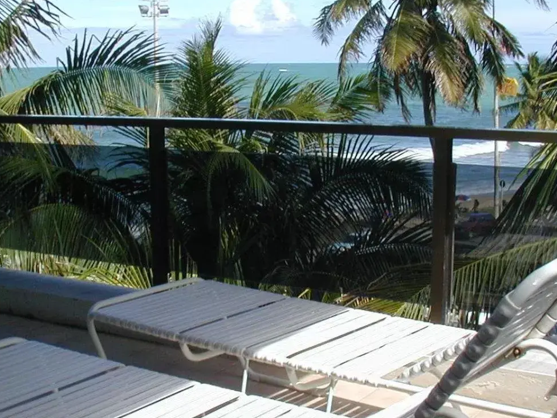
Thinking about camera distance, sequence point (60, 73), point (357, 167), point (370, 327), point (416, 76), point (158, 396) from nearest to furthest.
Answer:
point (158, 396), point (370, 327), point (357, 167), point (60, 73), point (416, 76)

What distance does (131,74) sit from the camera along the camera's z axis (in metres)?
10.2

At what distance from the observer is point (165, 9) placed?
1263 inches

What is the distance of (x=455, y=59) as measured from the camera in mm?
31816

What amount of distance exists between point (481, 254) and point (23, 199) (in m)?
2.71

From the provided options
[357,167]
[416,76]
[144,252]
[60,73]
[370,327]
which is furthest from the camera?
[416,76]

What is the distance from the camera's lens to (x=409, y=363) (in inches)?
111

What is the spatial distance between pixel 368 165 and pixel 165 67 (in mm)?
6478

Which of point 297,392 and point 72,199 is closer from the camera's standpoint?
point 297,392

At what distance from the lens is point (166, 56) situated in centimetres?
1032

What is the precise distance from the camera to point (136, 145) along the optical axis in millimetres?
4695

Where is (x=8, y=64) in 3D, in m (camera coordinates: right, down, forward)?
(-3.73, -2.00, 12.23)

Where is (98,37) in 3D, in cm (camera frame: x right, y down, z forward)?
(-208, -198, 1023)

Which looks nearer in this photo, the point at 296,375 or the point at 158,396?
the point at 158,396

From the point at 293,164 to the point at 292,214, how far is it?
0.80 ft

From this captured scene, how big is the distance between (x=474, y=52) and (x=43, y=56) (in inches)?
947

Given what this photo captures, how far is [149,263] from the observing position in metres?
4.74

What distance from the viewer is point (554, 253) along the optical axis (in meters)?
3.62

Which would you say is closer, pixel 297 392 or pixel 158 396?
pixel 158 396

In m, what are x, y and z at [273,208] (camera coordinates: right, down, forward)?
(-0.02, 0.00, 4.27)

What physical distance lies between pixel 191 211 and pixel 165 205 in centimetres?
15

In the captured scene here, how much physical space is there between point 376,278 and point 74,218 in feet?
6.35

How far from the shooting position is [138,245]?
4.85 m
